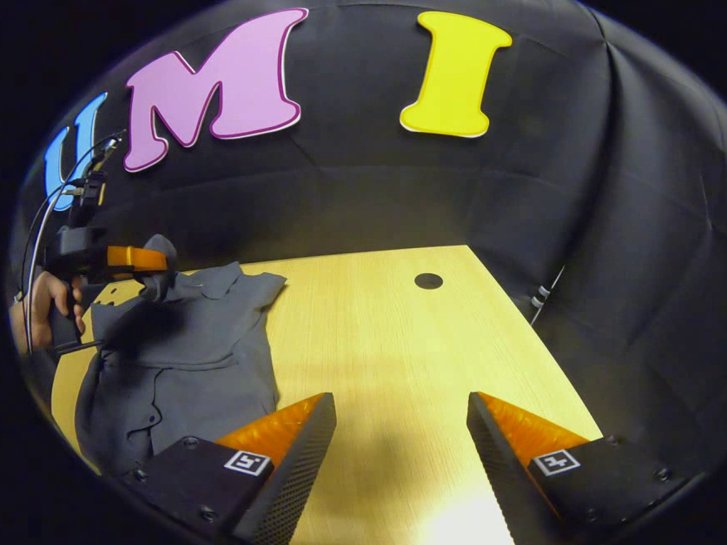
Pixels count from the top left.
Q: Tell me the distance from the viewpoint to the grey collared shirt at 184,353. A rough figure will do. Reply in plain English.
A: The grey collared shirt at 184,353 lies at roughly 0.34 m from the camera.
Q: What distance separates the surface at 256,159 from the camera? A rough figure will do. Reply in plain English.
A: The surface at 256,159 sits 0.39 m from the camera.
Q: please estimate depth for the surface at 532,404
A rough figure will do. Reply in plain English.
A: The depth of the surface at 532,404 is 0.25 m.
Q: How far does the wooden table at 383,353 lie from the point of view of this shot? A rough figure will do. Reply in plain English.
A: The wooden table at 383,353 has a depth from the camera of 0.35 m.
